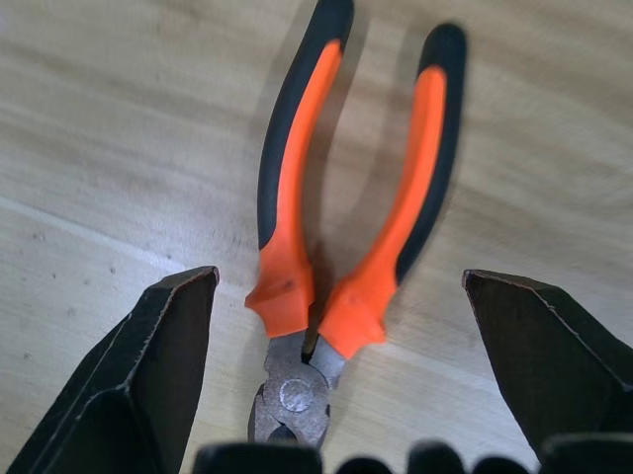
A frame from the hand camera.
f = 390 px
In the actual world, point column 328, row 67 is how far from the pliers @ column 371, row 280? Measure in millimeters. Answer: The actual distance between point column 328, row 67 and the pliers @ column 371, row 280 is close to 72 mm.
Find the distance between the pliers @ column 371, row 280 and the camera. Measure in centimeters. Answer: The distance between the lens and the pliers @ column 371, row 280 is 12.7 cm.
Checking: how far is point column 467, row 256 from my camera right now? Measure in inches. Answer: The estimated depth of point column 467, row 256 from the camera is 5.7 in.
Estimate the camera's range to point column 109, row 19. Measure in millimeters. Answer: The camera sees point column 109, row 19 at a depth of 144 mm.
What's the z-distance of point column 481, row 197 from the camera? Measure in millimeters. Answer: The camera sees point column 481, row 197 at a depth of 145 mm.
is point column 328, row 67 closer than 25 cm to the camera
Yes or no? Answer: Yes.
